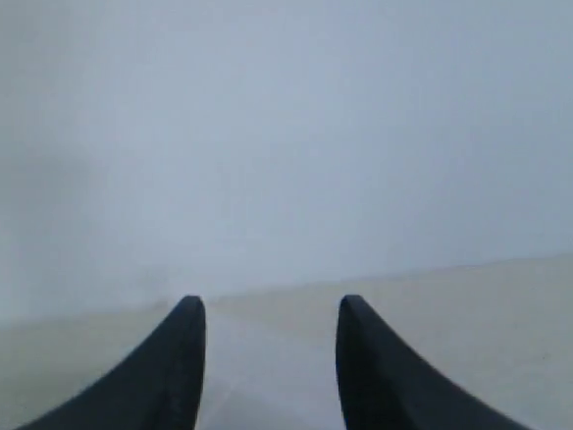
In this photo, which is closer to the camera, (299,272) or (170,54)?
(170,54)

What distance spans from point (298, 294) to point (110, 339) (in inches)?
8.81

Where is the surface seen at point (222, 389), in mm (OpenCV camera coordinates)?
(-62, 167, 472)

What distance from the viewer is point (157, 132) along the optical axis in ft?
1.66

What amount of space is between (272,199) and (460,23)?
26.6 centimetres

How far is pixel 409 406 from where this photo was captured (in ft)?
0.24

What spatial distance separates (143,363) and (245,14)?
1.438 feet

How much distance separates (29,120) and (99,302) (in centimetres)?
22.7

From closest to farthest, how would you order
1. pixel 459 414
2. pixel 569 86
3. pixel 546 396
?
pixel 459 414
pixel 546 396
pixel 569 86

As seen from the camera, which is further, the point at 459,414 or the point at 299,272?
the point at 299,272

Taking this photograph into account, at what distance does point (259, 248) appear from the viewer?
0.58 meters

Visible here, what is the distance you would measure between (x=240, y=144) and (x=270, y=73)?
0.269 ft

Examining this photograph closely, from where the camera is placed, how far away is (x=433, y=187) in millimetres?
563

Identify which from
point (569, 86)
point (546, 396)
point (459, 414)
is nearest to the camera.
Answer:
point (459, 414)

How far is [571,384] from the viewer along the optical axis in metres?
0.45

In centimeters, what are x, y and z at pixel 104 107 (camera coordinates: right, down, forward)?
(-18.7, -11.0, 49.1)

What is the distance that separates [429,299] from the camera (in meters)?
0.57

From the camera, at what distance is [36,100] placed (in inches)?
19.10

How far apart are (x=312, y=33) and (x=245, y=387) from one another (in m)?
0.35

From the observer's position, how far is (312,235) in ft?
1.89

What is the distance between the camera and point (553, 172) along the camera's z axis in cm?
56.9

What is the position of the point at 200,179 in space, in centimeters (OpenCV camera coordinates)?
(-9.5, -4.0, 53.2)
